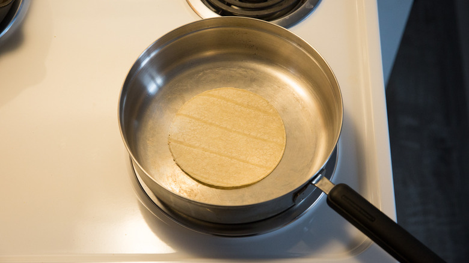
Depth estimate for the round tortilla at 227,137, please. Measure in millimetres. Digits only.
677
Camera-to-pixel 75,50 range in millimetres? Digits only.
714
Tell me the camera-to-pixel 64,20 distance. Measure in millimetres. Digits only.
731
